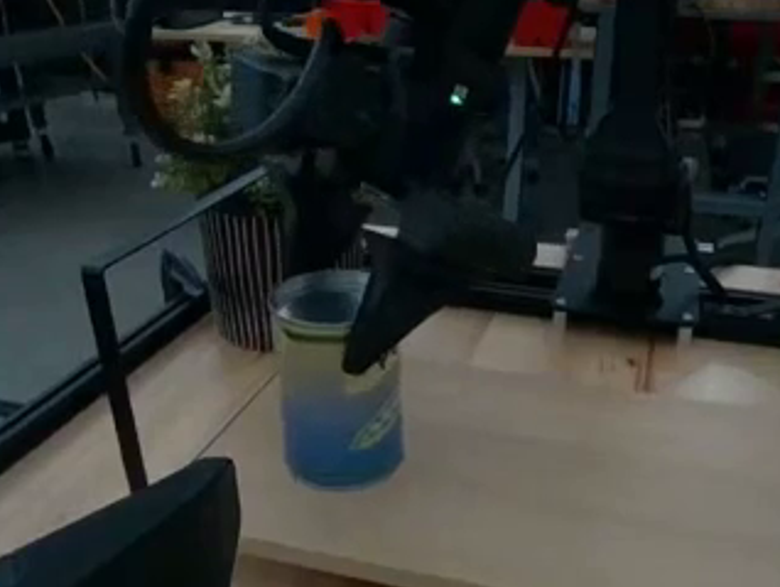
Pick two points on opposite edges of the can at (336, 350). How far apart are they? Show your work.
True size ≈ 11.4 cm
Endpoints: (330, 270), (348, 488)
Size in the image = √((348 - 330)² + (488 - 270)²) = 219 px
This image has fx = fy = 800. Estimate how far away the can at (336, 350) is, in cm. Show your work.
Depth = focal length × true size / size in the image = 800 × 11.4 / 219 = 41.6 cm
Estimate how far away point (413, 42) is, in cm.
34.7
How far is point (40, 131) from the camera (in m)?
4.41
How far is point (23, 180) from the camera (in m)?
4.04
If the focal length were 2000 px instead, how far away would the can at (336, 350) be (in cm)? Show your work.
Depth = focal length × true size / size in the image = 2000 × 11.4 / 219 = 104.1 cm
